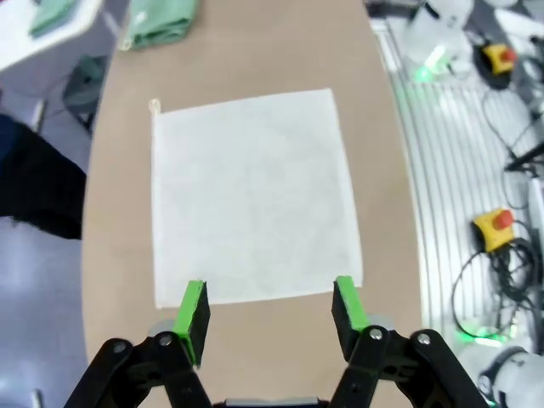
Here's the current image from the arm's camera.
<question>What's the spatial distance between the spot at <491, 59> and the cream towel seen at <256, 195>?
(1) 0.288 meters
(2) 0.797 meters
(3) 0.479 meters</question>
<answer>2</answer>
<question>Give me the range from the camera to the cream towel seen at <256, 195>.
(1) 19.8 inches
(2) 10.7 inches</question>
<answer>1</answer>
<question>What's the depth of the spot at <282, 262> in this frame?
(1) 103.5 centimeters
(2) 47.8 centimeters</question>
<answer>2</answer>
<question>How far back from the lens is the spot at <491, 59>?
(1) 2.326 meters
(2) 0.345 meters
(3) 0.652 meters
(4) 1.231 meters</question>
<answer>3</answer>
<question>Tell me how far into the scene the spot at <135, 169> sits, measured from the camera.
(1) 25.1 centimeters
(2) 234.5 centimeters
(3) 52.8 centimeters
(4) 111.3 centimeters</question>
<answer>3</answer>
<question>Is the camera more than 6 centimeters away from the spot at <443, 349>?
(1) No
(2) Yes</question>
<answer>2</answer>
